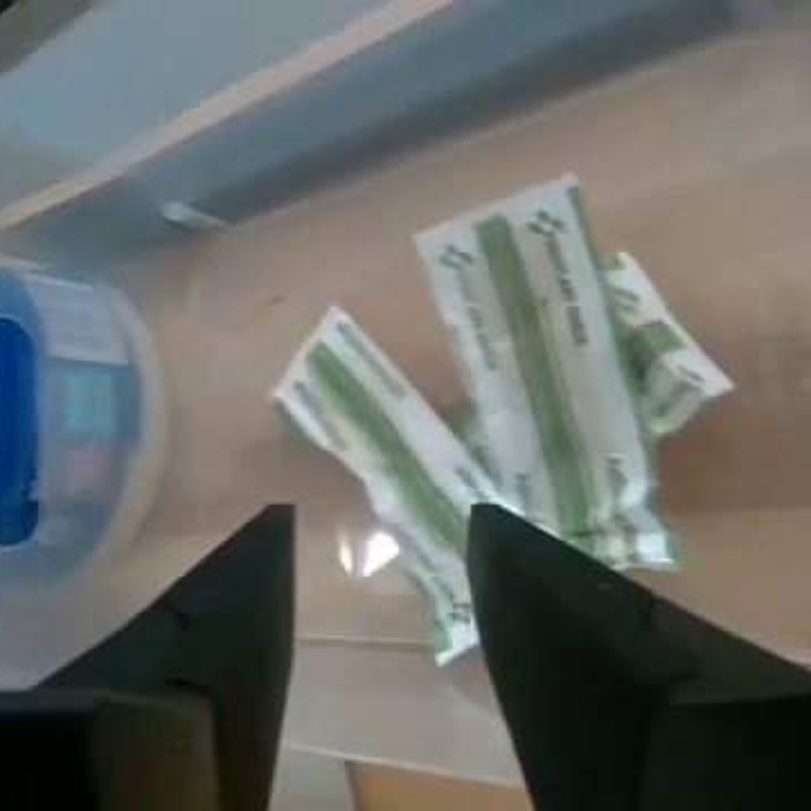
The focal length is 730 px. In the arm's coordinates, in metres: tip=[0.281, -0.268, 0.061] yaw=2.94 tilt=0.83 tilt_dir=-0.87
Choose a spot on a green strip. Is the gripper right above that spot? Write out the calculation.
Green strip: at (546, 386)
Going straight down, the gripper lands at: (556, 518)
Gap right in the picture ≈ 0.002 m
Gap up in the picture ≈ 0.027 m
Picture right, in the arm's axes = (cos(yaw), sin(yaw)) = (cos(2.94), sin(2.94)) = (-0.980, 0.200)
Picture up, in the arm's axes = (-sin(yaw), cos(yaw)) = (-0.200, -0.980)
Move = gap right * picture right + gap up * picture up = 0.002 * (-0.980, 0.200) + 0.027 * (-0.200, -0.980) = (-0.007, -0.026) m
Goal = tip + move = (0.281, -0.268) + (-0.007, -0.026) = (0.274, -0.294) m
Length of the move = sqrt((-0.007)^2 + (-0.026)^2) = 0.027 m
Lined up (within 0.02 m)? 0.027 >= 0.02, so no
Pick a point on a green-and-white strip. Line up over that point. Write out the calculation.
Green-and-white strip: at (345, 395)
Going straight down, the gripper lands at: (556, 518)
Gap right in the picture ≈ -0.051 m
Gap up in the picture ≈ 0.029 m
Picture right, in the arm's axes = (cos(yaw), sin(yaw)) = (cos(2.94), sin(2.94)) = (-0.980, 0.200)
Picture up, in the arm's axes = (-sin(yaw), cos(yaw)) = (-0.200, -0.980)
Move = gap right * picture right + gap up * picture up = -0.051 * (-0.980, 0.200) + 0.029 * (-0.200, -0.980) = (0.044, -0.039) m
Goal = tip + move = (0.281, -0.268) + (0.044, -0.039) = (0.325, -0.307) m
Length of the move = sqrt(0.044^2 + (-0.039)^2) = 0.059 m
Lined up before the move (within 0.02 m)? 0.059 >= 0.02, so no
